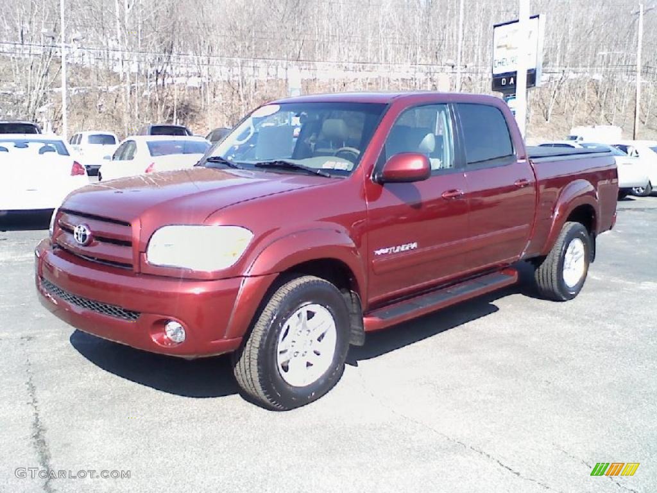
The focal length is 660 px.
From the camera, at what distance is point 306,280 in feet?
13.0

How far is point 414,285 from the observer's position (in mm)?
4785

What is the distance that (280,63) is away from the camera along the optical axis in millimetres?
42625

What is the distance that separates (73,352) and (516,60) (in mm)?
13632

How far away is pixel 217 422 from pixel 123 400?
2.23ft

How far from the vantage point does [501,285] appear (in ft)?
18.4

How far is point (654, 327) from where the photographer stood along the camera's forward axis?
5.76 metres

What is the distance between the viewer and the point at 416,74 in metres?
43.1

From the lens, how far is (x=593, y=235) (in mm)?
7000

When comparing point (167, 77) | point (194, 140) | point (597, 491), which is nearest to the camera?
point (597, 491)

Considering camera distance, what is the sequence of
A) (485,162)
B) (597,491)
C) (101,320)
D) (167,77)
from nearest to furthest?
1. (597,491)
2. (101,320)
3. (485,162)
4. (167,77)

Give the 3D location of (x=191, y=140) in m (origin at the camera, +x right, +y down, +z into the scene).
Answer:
(-2.71, -2.10, 13.12)

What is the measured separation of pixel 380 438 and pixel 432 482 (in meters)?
0.50

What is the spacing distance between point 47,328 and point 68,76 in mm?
40069

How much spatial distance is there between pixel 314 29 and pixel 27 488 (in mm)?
42198

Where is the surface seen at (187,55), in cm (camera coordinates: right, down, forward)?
(-882, -1195, 4156)

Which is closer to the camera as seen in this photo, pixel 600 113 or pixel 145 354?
pixel 145 354

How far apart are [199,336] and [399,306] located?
1.68 m

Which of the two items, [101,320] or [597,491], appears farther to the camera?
[101,320]

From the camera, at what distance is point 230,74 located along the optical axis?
42344 millimetres

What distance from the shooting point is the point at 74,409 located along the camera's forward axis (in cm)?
393

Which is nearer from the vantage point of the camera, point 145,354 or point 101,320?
point 101,320

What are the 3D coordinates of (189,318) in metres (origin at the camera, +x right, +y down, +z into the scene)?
(-0.73, 0.38, 3.51)
